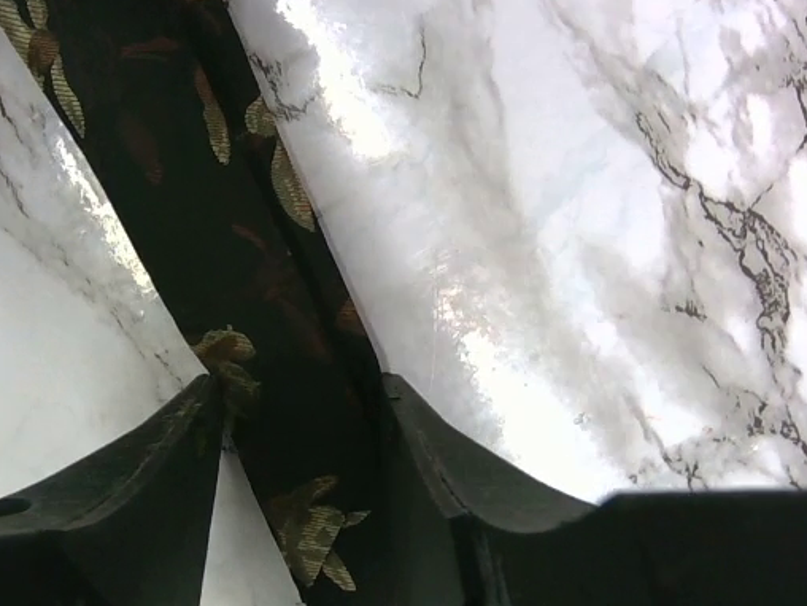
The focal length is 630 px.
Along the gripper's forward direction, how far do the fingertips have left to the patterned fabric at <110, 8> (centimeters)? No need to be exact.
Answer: 6
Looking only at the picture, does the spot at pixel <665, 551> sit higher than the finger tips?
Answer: no
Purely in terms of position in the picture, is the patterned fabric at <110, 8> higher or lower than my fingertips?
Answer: higher
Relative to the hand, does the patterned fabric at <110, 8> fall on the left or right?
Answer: left
